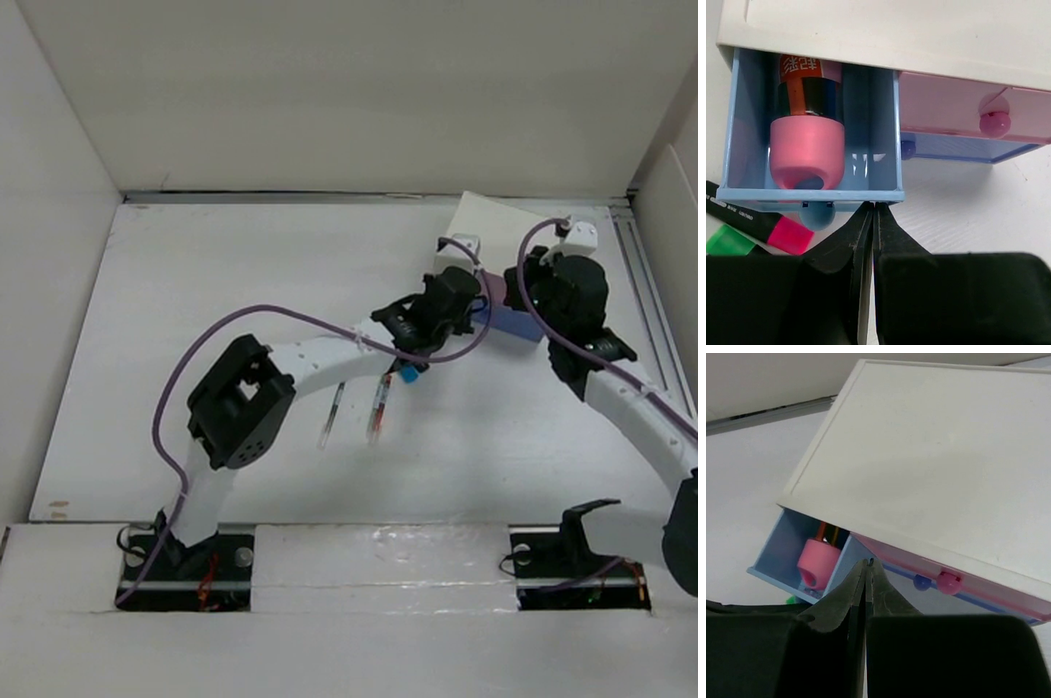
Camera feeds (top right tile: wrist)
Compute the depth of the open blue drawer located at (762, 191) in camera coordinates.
11.6 cm.
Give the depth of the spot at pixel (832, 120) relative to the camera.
The camera is 15.1 cm from the spot at pixel (832, 120).
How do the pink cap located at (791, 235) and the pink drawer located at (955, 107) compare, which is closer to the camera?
The pink drawer sits closer.
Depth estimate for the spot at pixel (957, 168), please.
About 30.1 cm.
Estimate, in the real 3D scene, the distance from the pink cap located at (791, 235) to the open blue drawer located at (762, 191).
roughly 13.6 cm
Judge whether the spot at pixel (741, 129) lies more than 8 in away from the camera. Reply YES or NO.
NO
